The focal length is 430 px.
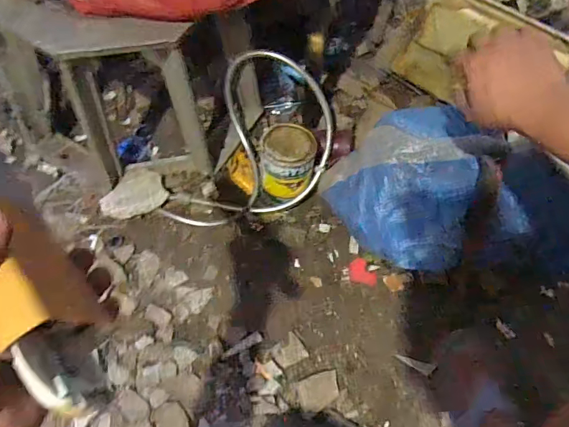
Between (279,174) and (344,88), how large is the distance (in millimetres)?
333

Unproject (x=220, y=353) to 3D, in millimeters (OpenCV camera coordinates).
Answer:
(-111, 241, 737)

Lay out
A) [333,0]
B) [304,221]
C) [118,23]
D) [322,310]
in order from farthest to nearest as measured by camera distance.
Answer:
[333,0]
[304,221]
[322,310]
[118,23]

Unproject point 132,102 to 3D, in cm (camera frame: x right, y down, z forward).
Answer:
(-35.4, -26.0, 100.0)

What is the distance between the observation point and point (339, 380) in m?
0.736

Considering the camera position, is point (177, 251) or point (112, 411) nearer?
point (112, 411)

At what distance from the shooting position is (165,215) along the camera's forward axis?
33.59 inches

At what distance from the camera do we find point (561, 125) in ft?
1.158

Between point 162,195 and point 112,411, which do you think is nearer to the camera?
point 112,411

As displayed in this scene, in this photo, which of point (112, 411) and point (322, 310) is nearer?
point (112, 411)

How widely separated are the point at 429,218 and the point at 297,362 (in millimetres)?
331

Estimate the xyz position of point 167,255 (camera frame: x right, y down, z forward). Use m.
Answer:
(-0.223, 0.080, 0.815)

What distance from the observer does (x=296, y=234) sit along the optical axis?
0.846 metres

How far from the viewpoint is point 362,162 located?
0.745m

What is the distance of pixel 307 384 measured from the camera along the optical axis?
71.3cm

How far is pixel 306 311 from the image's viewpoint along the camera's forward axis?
2.552 ft

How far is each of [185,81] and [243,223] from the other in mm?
291

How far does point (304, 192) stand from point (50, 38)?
0.493 m

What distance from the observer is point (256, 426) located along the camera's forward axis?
2.265ft

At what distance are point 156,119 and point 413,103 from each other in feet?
1.939

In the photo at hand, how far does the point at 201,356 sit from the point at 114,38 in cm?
53.9

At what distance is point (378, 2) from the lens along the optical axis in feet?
3.544

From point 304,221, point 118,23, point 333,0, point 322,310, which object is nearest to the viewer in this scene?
point 118,23
